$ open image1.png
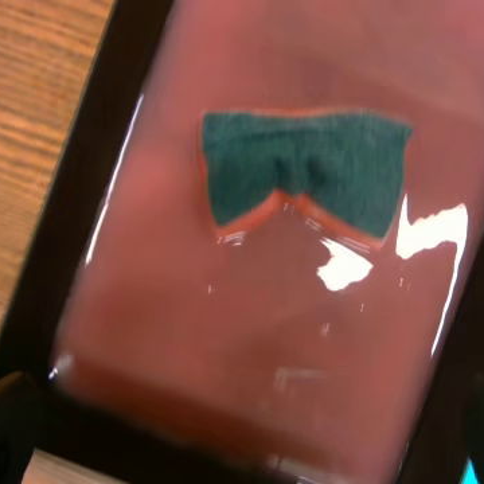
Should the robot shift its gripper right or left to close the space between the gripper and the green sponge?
right
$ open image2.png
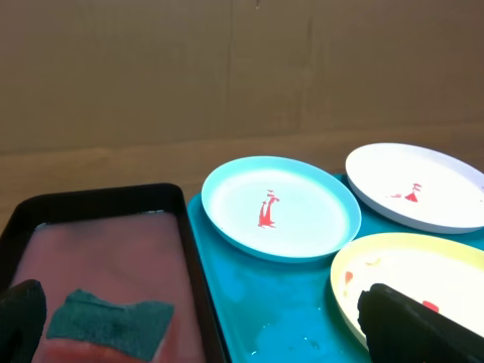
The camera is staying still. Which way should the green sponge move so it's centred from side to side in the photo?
right
